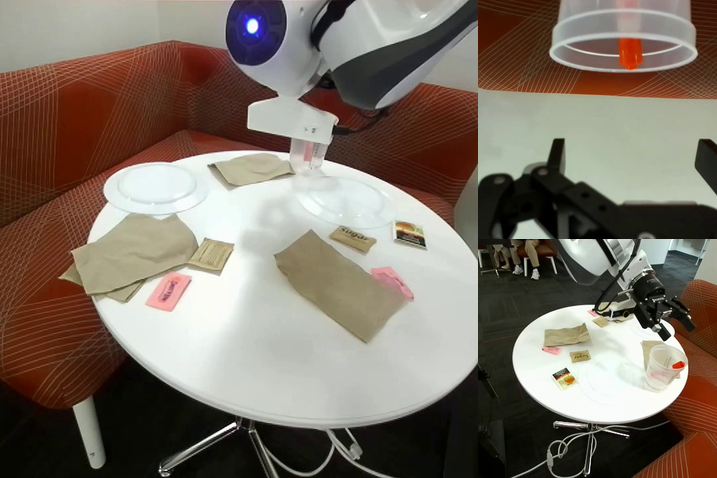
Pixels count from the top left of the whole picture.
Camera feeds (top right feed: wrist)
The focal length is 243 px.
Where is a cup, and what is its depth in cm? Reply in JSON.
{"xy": [589, 26], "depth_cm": 12.3}
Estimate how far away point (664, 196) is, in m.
1.085
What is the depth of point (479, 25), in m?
0.833
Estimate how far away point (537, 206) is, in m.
0.115
